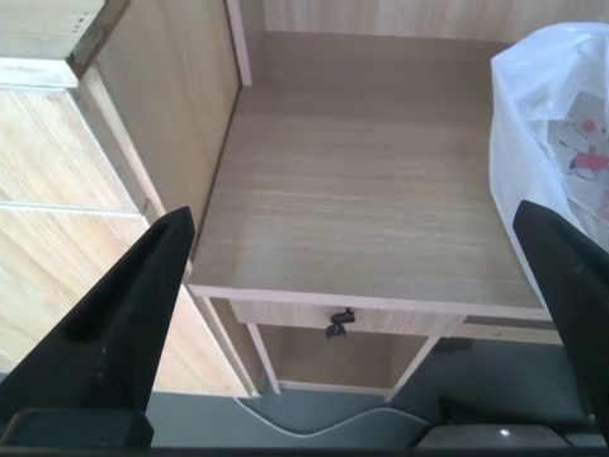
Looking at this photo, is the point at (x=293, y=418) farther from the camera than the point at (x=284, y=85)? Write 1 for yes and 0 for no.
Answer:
1
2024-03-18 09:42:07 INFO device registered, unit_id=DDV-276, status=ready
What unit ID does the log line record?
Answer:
DDV-276
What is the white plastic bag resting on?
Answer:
The white plastic bag is on the light wooden surface.
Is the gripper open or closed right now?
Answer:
The gripper is open, with its two black fingers spread wide apart.
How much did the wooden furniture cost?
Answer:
Can't tell from the photo.
